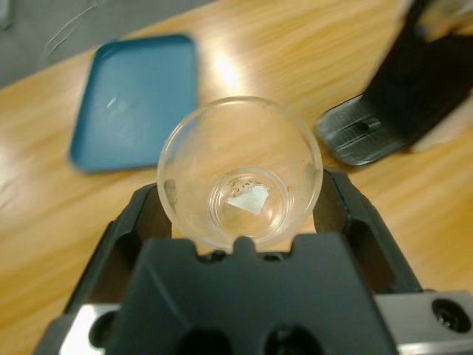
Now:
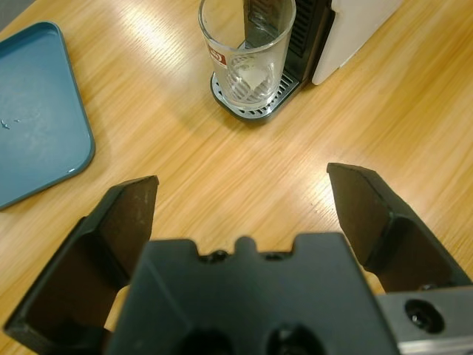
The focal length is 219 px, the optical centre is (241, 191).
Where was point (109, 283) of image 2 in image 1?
on the gripper
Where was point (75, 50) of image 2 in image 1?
[202, 65]
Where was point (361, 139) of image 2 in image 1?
[452, 215]
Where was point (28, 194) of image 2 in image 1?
[123, 167]
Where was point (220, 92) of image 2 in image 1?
[325, 132]
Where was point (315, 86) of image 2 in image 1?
[412, 152]
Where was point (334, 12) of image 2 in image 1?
[468, 94]
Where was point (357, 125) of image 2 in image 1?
[449, 200]
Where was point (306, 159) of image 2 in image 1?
[392, 217]
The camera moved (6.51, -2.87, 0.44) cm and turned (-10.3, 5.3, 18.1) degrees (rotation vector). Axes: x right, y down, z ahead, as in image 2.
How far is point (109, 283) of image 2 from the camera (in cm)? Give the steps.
Same point in image 1: it moves with the camera, so can't triangulate
Depth ≈ 8.1 cm
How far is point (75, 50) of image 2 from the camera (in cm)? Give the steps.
Same point in image 1: (202, 65)
Lens distortion: small
With the camera's turn undone = (202, 65) rotated by (10.3, -5.3, -18.1) degrees = (124, 27)
Shift in x = 124 − 75 = 49 px
Pixels from centre = 124 − 241 = -117 px
Depth = (focal length × move right − pixels from centre × move ahead) ÷ shift = (219 × 6.51 − (-117) × 0.44) ÷ 49 = (1425.69 − (-51.48)) ÷ 49 = 1477.17 ÷ 49 = 30.1 cm
